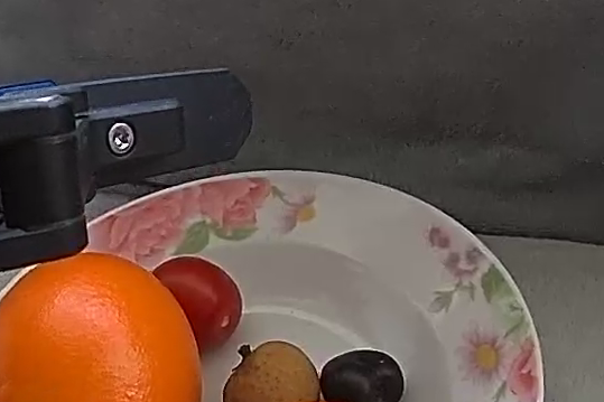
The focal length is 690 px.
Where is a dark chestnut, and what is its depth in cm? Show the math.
Pixel: (363, 381)
Edges: (325, 364), (402, 396)
Apparent span = sqrt((402 - 325)^2 + (396 - 364)^2) = 83 px
Actual span: about 2.4 cm
Depth = focal length * actual span / apparent span = 690 * 2.4 / 83 = 20.0 cm
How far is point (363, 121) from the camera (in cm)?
25.1
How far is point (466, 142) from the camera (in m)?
0.244
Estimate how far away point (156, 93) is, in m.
0.125
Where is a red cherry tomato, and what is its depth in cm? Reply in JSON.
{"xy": [204, 297], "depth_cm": 21.9}
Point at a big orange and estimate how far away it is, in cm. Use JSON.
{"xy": [86, 375], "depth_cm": 16.1}
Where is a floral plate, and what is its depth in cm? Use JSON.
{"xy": [484, 342], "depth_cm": 18.7}
